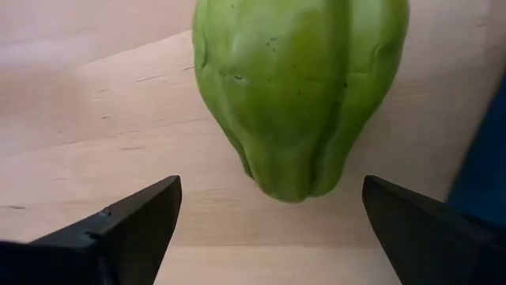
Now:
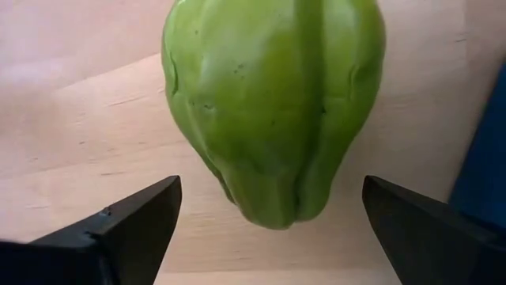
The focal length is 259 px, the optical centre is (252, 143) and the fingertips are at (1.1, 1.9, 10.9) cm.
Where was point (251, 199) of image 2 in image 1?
[269, 172]
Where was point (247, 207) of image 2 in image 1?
[265, 180]
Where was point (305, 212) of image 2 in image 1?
[318, 188]
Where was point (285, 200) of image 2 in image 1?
[301, 174]
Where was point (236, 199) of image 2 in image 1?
[254, 172]
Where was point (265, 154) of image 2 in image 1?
[288, 125]
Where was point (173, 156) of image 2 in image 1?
[191, 133]
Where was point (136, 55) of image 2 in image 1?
[161, 34]
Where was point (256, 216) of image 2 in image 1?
[273, 189]
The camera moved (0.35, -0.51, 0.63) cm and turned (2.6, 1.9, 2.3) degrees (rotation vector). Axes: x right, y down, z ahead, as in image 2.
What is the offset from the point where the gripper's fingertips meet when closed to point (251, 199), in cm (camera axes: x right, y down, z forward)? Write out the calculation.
In image 1: (269, 172)
Lens distortion: small
Without the rotation = (269, 172) rotated by (-2.6, -1.9, -2.3) degrees = (262, 183)
Disparity in y = 183 - 199 = -16 px
Pixels from centre = 183 - 143 = 40 px
Depth = (focal length × move down - pixels from centre × move ahead) / disparity = (259 × (-0.51) - 40 × 0.63) / (-16) = (-132.09 - 25.2) / (-16) = -157.29 / (-16) = 9.8 cm
Right of the camera = (x - centre x) × depth / focal length = (251 - 252) × 9.8 / 259 = 0.0 cm
Down from the camera = (y - centre y) × depth / focal length = (199 - 143) × 9.8 / 259 = 2.1 cm
From the fingertips = (right, down, depth) - fingertips = (0.0, 2.1, 9.8) - (1.1, 1.9, 10.9) = (-1.1, 0.2, -1.1) cm
Would the fingertips close on that exact spot? yes
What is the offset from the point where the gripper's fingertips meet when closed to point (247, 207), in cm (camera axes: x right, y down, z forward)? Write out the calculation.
In image 1: (265, 180)
Lens distortion: small
Without the rotation = (265, 180) rotated by (-2.6, -1.9, -2.3) degrees = (258, 192)
Disparity in y = 192 - 207 = -15 px
Pixels from centre = 192 - 143 = 49 px
Depth = (focal length × move down - pixels from centre × move ahead) / disparity = (259 × (-0.51) - 49 × 0.63) / (-15) = (-132.09 - 30.87) / (-15) = -162.96 / (-15) = 10.9 cm
Right of the camera = (x - centre x) × depth / focal length = (247 - 252) × 10.9 / 259 = -0.2 cm
Down from the camera = (y - centre y) × depth / focal length = (207 - 143) × 10.9 / 259 = 2.7 cm
From the fingertips = (right, down, depth) - fingertips = (-0.2, 2.7, 10.9) - (1.1, 1.9, 10.9) = (-1.3, 0.8, 0.0) cm
Would the fingertips close on that exact spot? yes
